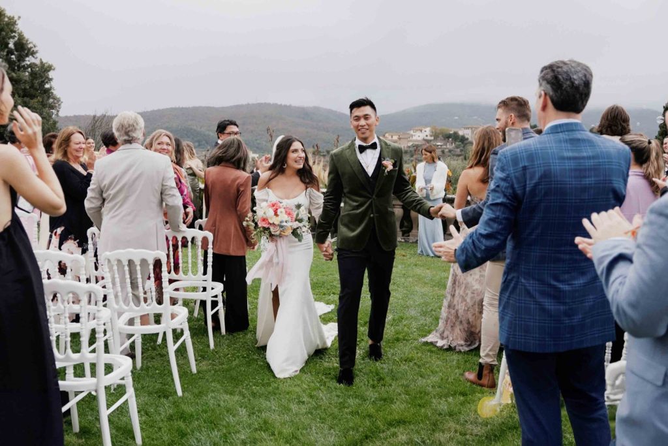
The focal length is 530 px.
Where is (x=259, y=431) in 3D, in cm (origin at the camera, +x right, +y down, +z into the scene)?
(-52, 146, 371)

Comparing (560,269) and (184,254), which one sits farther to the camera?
(184,254)

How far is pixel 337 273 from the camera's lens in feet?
29.4

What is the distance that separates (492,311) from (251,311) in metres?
3.45

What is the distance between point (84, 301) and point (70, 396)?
102 centimetres

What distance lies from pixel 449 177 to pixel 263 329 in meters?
9.44

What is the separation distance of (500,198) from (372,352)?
2999 mm

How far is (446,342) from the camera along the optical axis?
5.41m

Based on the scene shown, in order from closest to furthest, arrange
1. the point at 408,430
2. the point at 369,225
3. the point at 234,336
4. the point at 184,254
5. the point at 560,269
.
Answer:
the point at 560,269
the point at 408,430
the point at 369,225
the point at 234,336
the point at 184,254

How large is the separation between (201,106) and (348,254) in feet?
144

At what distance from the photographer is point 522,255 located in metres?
2.47

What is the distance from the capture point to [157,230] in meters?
4.91

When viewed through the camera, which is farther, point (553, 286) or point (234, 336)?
point (234, 336)

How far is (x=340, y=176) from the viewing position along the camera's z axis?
4.60 metres

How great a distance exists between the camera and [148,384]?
448 cm

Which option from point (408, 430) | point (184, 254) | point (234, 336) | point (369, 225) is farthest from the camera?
point (184, 254)

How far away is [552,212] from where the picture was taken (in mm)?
2375

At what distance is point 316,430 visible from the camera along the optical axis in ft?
12.2

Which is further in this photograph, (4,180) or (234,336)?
(234,336)

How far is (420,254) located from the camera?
36.5ft

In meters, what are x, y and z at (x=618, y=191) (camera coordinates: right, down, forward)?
(1.31, -0.14, 2.45)

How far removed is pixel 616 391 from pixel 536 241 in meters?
1.05

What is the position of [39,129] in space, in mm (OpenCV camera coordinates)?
(-1482, -469, 2666)
